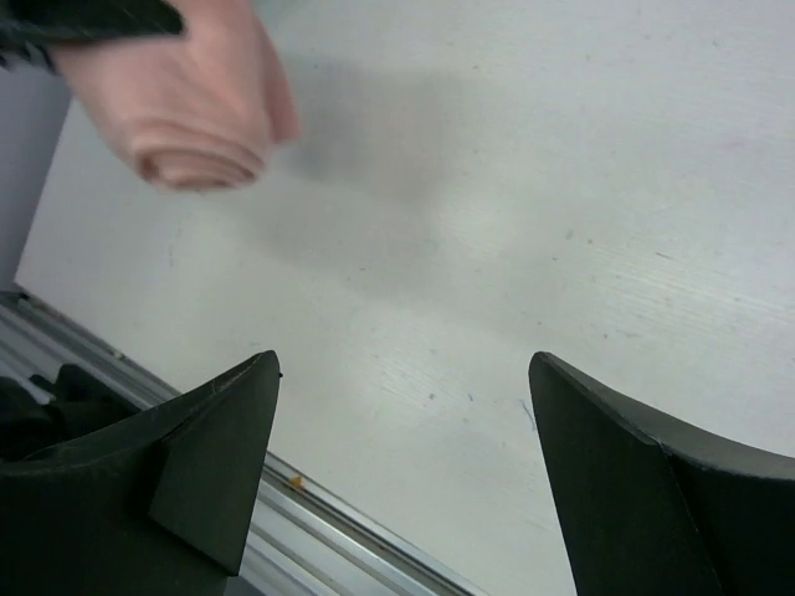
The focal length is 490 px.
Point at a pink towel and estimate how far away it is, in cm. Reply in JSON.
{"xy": [194, 108], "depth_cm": 25.8}
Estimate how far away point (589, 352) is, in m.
0.342
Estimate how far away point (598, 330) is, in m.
0.340
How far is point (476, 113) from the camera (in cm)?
39.0
